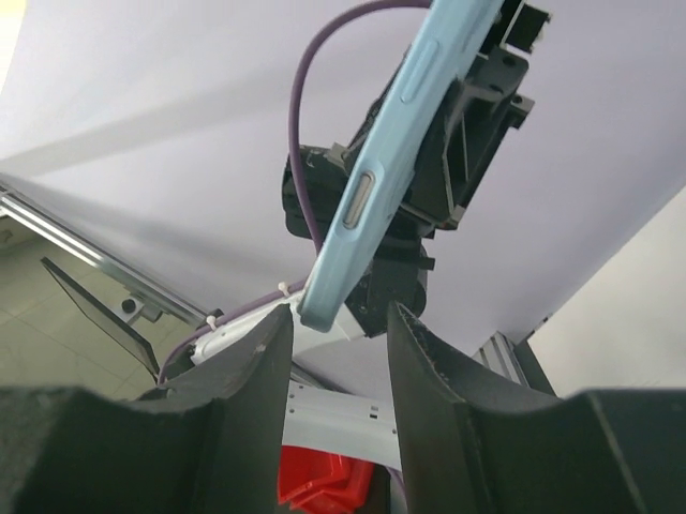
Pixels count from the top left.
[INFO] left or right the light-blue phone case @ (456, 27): Right
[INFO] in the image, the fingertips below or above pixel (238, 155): Below
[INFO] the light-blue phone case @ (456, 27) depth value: 4 inches
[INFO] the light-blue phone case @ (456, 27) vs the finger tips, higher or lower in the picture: Higher
